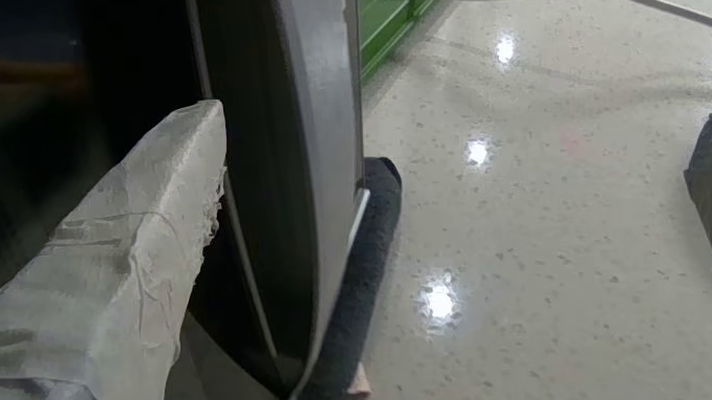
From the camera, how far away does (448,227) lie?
36.5cm

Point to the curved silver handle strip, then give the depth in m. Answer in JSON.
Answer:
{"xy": [293, 50], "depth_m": 0.139}

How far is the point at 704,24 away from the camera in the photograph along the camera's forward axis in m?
0.520

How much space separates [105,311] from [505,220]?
30.5 cm

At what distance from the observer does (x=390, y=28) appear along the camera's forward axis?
0.484 metres

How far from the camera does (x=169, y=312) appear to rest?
3.92 inches

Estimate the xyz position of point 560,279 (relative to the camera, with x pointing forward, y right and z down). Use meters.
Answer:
(0.335, 0.102, 0.039)

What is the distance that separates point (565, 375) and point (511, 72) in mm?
246

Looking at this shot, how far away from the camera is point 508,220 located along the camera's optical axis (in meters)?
0.366

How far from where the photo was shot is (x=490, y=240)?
0.356 m

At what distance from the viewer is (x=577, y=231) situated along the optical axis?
14.06 inches

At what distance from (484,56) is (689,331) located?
0.256 metres

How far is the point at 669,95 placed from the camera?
0.447m

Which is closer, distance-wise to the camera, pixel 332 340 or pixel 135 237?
pixel 135 237

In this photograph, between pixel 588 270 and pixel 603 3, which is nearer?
pixel 588 270

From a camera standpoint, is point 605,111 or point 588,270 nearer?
point 588,270

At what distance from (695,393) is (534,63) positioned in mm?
270

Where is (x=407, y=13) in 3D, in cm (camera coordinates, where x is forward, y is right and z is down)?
(50.5, 3.9, -14.2)
